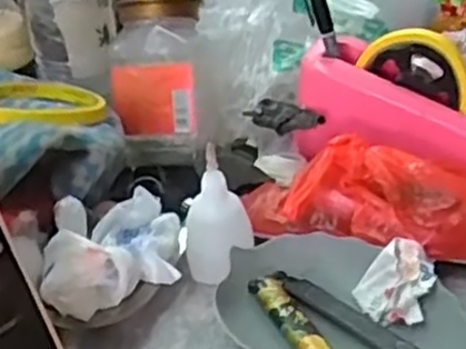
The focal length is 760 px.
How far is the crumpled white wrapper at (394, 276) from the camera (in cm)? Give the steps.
Opposite edges: (422, 246), (371, 318)
Actual span ≈ 5.6 cm
Apparent span = √((422 - 371)² + (318 - 246)²) = 88 px
Depth = focal length · actual span / apparent span = 760 · 5.6 / 88 = 48.4 cm
